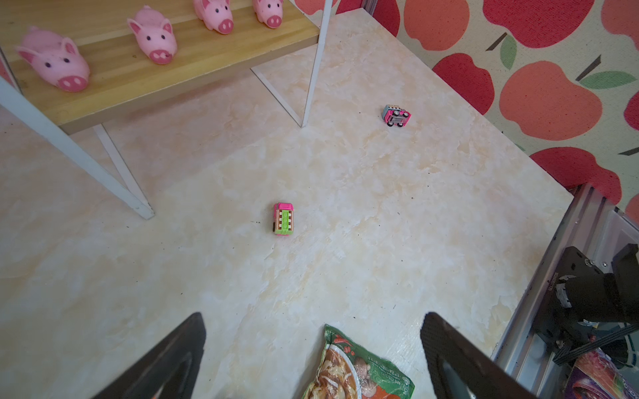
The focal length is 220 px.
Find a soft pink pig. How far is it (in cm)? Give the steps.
Location: (151, 28)
Opposite edges: (138, 43), (171, 26)
Span in the image = √((171 - 138)² + (43 - 26)²) = 37 px
True span ≈ 3.2 cm
Depth = focal length × true span / span in the image = 220 × 3.2 / 37 = 19.0 cm
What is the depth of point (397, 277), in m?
0.341
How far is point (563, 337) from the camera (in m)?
0.343
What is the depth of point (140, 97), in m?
0.196
